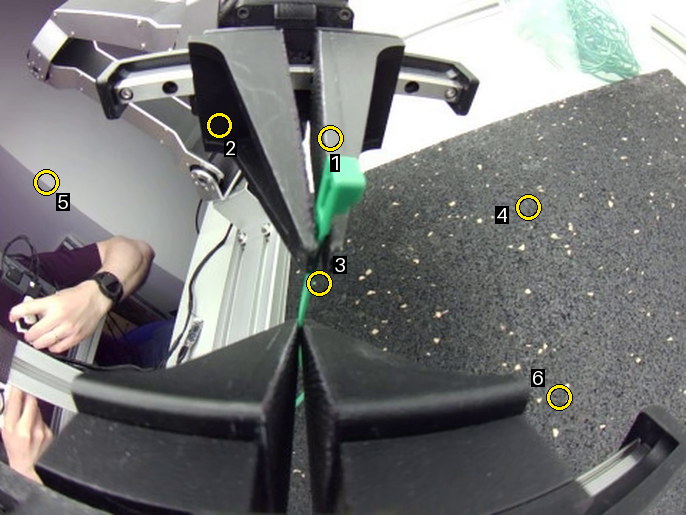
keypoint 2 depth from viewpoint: 10.7cm
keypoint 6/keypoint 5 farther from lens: keypoint 5
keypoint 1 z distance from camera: 7.3cm
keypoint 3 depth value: 33.8cm
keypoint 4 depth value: 26.0cm
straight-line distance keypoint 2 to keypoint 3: 24.5cm
